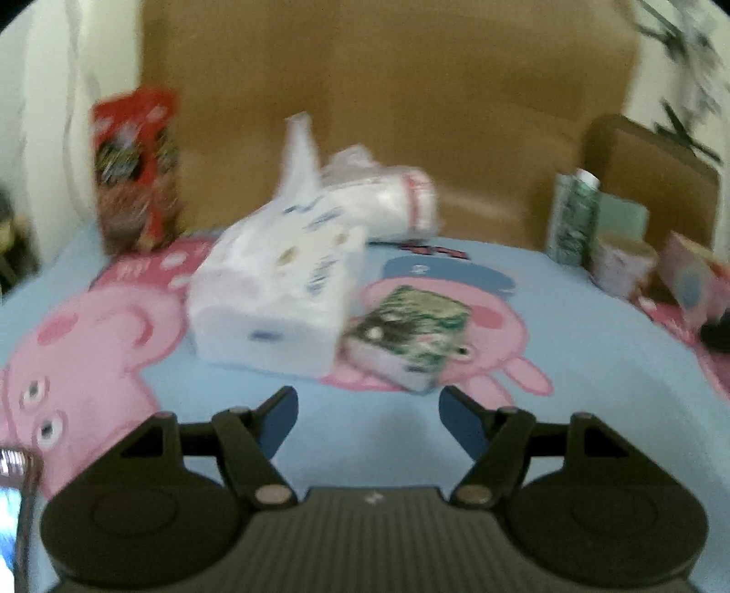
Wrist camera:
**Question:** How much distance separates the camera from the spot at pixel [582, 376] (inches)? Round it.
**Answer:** ~8 in

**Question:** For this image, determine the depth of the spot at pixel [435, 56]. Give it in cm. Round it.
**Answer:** ~34 cm

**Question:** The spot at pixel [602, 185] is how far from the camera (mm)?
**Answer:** ~400 mm

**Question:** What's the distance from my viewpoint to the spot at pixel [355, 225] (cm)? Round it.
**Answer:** ~28 cm

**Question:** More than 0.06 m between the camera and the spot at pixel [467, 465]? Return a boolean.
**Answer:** True

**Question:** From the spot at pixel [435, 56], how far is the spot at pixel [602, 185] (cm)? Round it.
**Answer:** ~30 cm

